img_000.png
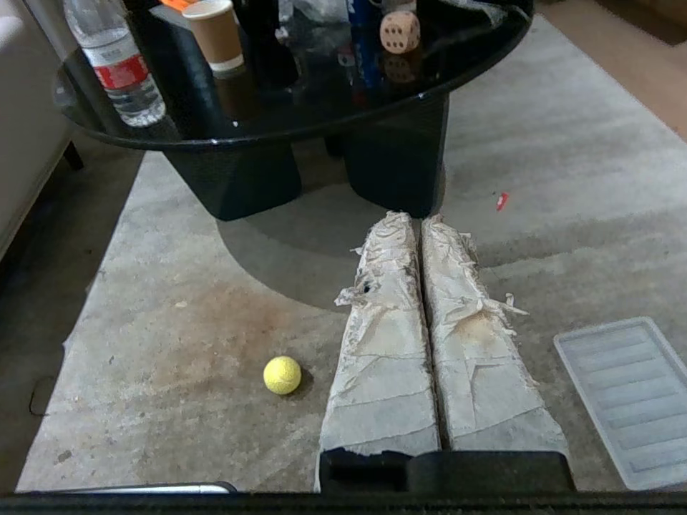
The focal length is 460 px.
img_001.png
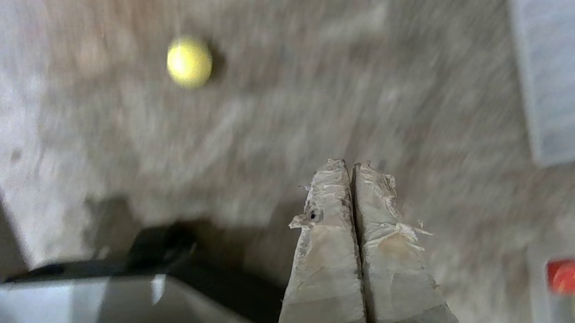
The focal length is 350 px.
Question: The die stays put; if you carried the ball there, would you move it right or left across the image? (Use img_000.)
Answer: right

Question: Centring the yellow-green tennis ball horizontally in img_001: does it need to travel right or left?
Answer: right

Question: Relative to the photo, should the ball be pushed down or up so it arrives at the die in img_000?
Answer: up

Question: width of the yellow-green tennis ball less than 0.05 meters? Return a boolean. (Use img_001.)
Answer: false

